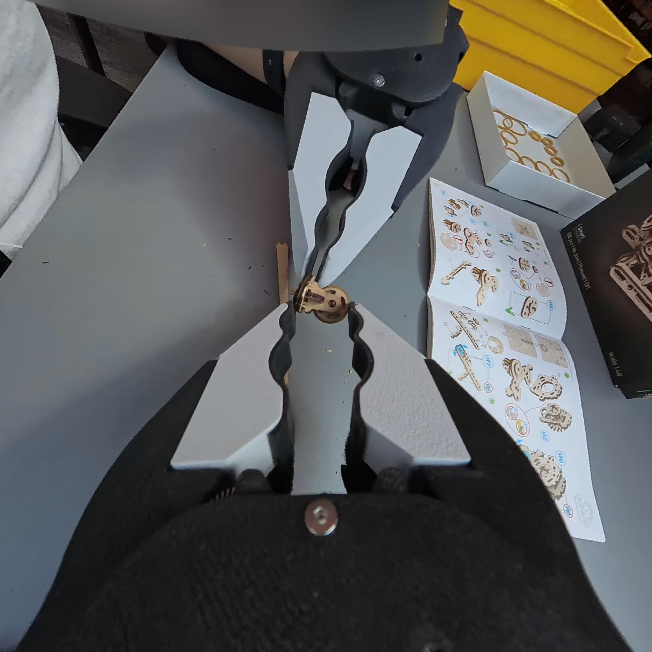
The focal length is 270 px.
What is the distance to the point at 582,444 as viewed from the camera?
21.4 cm

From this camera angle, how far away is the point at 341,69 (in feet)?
0.459

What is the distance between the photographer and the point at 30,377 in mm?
135

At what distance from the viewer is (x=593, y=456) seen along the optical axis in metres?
0.215

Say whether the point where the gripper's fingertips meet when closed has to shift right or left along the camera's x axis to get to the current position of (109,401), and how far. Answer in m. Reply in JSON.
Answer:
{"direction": "left", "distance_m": 0.110}

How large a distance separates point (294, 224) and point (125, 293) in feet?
0.359

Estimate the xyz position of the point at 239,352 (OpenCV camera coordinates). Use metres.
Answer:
(-0.031, 0.009, 0.097)

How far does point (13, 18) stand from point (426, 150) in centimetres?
23.5

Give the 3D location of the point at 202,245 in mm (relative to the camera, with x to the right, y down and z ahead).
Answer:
(-86, -56, 190)

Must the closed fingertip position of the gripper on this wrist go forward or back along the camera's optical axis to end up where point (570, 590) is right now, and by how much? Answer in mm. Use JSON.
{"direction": "back", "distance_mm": 109}

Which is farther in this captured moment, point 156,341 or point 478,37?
point 478,37

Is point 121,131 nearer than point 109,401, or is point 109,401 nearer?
point 109,401

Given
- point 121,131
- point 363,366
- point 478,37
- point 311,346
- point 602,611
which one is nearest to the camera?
point 602,611

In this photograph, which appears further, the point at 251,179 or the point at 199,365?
the point at 251,179

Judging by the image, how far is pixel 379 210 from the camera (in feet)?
0.497

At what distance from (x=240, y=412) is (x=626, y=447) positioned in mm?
324

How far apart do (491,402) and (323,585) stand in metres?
0.204

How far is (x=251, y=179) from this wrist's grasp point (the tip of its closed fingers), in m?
0.143

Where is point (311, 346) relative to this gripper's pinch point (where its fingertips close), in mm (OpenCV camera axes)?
(-8, 27, 32)

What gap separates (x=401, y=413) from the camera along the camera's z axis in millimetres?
74

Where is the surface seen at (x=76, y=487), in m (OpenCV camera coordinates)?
(-0.114, 0.074, 0.125)

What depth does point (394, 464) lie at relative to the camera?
0.218ft

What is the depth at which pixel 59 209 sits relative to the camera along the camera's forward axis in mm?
171

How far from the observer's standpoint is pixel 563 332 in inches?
10.37

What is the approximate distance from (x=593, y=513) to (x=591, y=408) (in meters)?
0.083

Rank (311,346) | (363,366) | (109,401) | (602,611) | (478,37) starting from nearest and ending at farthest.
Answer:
(602,611), (363,366), (109,401), (311,346), (478,37)

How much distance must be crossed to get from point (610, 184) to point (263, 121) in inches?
16.96
